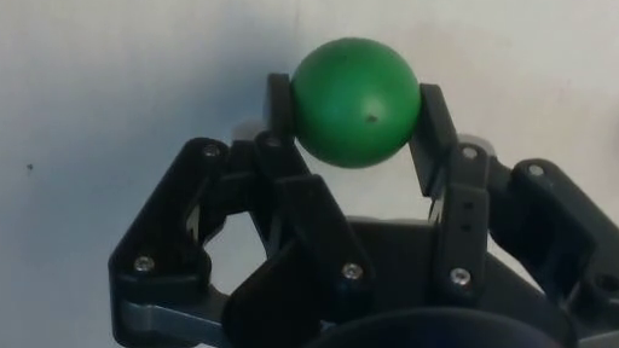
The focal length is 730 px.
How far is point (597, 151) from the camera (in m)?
0.348
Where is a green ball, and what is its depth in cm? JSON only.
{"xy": [354, 88], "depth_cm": 20.5}
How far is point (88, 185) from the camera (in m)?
0.324
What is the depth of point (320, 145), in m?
0.214
